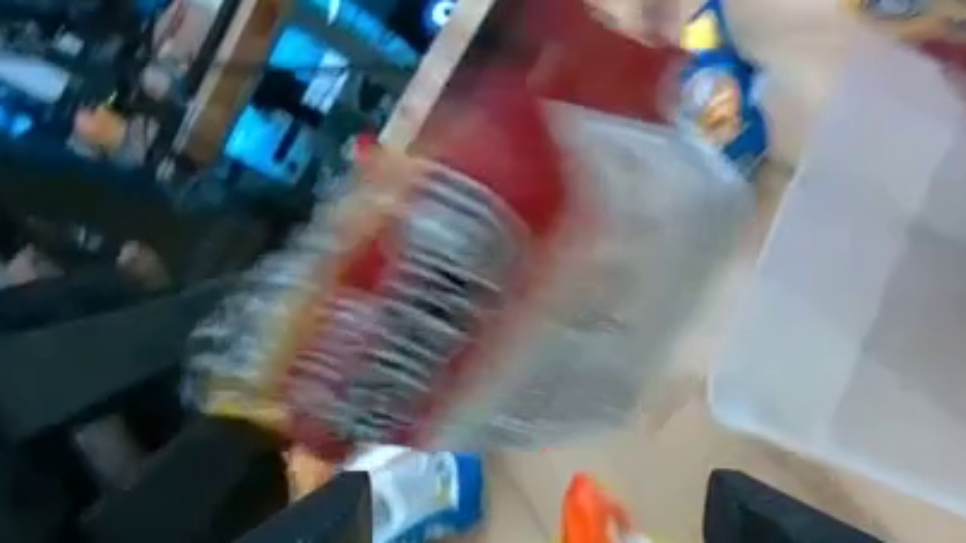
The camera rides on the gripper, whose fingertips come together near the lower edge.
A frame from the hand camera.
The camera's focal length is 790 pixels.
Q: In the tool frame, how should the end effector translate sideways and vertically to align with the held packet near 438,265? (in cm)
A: left: 1.7, up: 3.2
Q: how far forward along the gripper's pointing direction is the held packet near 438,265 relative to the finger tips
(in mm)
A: 15
